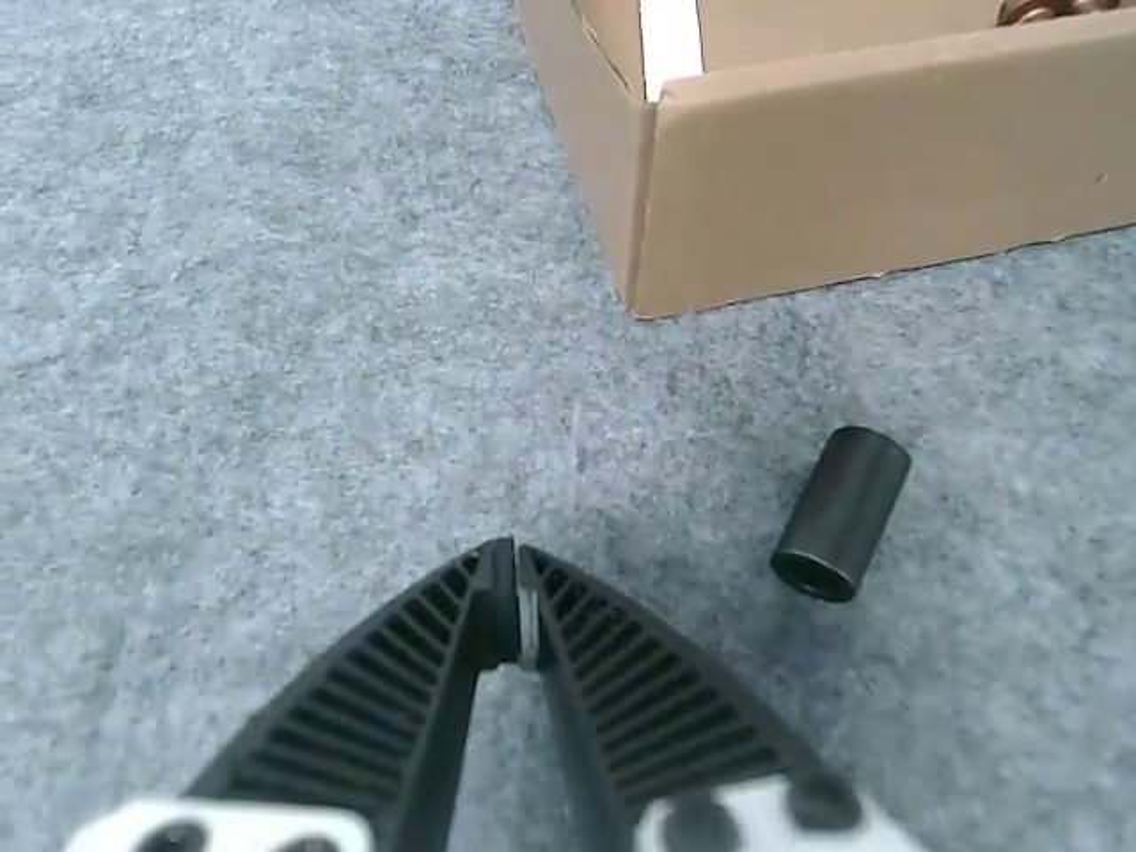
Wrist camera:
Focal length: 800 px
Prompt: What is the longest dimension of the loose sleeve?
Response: 38 mm

